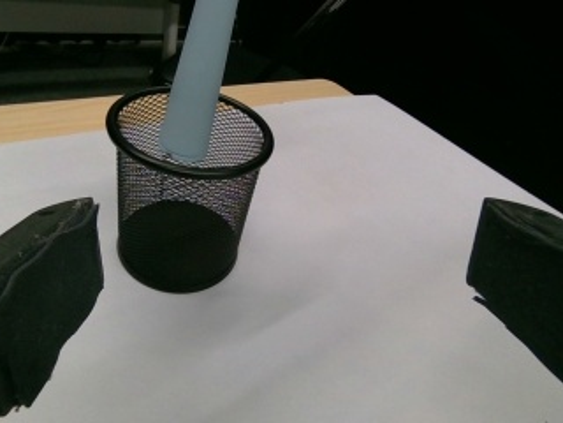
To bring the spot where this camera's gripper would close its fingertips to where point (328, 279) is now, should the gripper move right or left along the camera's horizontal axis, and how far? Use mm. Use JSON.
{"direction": "right", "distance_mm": 31}

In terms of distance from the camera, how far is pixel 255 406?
20.1 cm

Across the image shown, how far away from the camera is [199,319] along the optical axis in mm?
229

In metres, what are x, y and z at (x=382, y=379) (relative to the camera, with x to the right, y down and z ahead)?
(0.061, 0.102, 0.234)

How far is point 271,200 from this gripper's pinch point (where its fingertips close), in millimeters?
220

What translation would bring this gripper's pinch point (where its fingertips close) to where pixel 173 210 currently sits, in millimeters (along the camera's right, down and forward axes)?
(-59, -8, 81)

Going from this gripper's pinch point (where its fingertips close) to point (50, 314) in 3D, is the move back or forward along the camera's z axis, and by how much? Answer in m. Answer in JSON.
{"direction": "back", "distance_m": 0.047}

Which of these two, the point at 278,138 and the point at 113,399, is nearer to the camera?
the point at 113,399

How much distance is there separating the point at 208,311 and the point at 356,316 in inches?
3.97

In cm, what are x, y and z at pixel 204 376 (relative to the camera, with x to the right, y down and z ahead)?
(-4.2, 8.9, 20.5)

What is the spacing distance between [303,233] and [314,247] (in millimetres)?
16

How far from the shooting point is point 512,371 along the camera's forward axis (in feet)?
0.873

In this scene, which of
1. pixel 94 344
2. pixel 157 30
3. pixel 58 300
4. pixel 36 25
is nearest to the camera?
pixel 58 300

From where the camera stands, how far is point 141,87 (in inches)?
66.70

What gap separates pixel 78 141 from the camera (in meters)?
0.325

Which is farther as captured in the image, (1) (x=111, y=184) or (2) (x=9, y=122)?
(2) (x=9, y=122)

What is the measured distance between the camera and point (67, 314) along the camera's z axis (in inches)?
2.83

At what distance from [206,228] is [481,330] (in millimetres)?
216

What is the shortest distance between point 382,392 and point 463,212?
0.240 m

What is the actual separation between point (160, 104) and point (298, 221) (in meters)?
0.146

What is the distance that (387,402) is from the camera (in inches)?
8.78

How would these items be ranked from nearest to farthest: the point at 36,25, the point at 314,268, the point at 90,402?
the point at 90,402
the point at 314,268
the point at 36,25

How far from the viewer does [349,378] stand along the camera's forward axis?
0.228 metres

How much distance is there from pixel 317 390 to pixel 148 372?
94mm

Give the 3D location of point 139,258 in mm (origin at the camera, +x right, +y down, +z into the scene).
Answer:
(-85, 28, 225)

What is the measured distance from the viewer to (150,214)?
19.8cm

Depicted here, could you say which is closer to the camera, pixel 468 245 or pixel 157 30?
pixel 468 245
